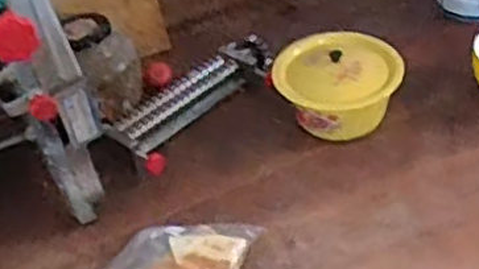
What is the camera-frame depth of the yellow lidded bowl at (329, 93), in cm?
106.9
